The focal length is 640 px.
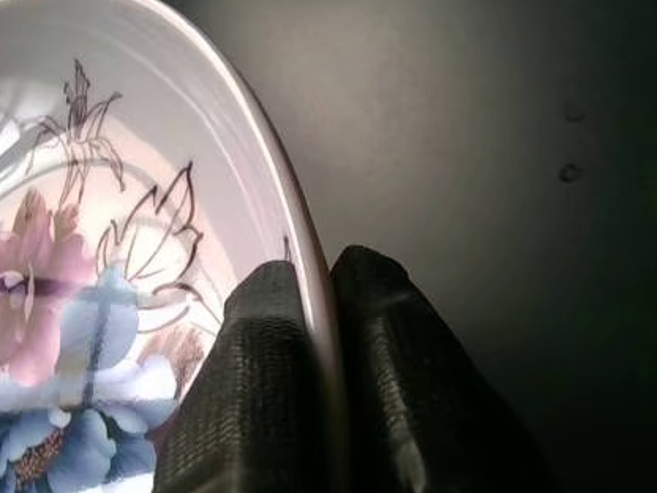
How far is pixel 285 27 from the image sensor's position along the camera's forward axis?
27.3 cm

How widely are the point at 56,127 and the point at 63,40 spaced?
28mm

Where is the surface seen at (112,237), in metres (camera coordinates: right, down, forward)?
(-0.050, -0.002, 0.143)

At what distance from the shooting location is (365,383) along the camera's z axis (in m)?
0.069

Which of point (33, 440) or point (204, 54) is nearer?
point (204, 54)

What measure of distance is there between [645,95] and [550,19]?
0.041 metres

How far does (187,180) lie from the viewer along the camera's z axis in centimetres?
13.0

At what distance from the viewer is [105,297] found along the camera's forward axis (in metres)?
0.138

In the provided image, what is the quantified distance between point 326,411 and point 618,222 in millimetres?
111

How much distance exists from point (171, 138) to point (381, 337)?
0.264 feet

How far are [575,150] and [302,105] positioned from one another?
10.8cm

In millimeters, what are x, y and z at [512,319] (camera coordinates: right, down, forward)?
(43, 17, 158)

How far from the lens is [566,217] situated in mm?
162

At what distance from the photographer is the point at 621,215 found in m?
0.155

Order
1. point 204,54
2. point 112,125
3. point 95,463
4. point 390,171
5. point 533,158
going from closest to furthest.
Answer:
point 204,54, point 95,463, point 112,125, point 533,158, point 390,171

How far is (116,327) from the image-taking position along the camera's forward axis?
0.133 m

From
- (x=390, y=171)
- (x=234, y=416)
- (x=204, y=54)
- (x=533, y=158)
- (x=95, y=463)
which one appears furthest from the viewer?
(x=390, y=171)

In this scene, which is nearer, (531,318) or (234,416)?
(234,416)

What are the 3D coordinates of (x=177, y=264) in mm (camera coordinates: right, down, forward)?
(-31, 4, 128)

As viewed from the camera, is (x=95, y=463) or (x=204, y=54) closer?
(x=204, y=54)

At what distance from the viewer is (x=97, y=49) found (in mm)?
136

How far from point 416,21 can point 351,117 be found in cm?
4.1

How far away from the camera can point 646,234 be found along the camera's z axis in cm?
15.1
